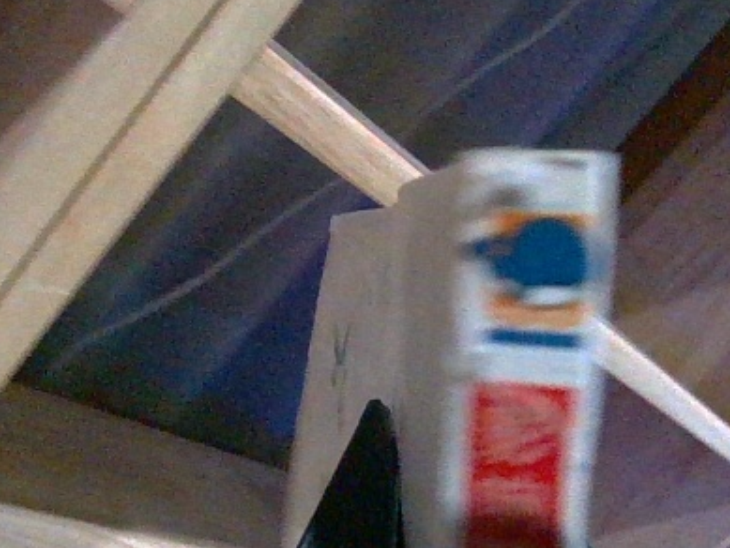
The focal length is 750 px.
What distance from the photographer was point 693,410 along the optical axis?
0.47 meters

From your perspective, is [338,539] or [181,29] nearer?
[338,539]

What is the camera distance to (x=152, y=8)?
193 millimetres

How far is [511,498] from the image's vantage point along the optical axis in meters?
0.06

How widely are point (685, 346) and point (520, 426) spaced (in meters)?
0.67

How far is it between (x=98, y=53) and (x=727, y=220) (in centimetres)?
65.2

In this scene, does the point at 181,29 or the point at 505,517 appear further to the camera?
the point at 181,29

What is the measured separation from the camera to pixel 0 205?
205mm

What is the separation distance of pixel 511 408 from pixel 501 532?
0.01 m

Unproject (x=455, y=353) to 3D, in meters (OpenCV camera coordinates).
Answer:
(0.007, 0.006, 0.061)

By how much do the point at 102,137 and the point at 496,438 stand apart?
0.17 m

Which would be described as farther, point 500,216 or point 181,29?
point 181,29

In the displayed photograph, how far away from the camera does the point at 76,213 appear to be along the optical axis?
213 millimetres

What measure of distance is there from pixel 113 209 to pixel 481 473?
18.0 centimetres

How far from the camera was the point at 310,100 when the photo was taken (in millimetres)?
230

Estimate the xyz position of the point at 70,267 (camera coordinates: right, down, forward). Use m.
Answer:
(-0.088, -0.002, 0.222)

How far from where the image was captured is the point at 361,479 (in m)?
0.08

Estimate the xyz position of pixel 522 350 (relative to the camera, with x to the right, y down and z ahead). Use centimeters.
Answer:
(1.3, 0.6, 6.0)

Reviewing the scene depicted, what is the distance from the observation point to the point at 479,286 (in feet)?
0.20

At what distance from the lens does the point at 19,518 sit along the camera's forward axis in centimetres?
47.7

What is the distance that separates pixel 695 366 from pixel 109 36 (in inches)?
23.51
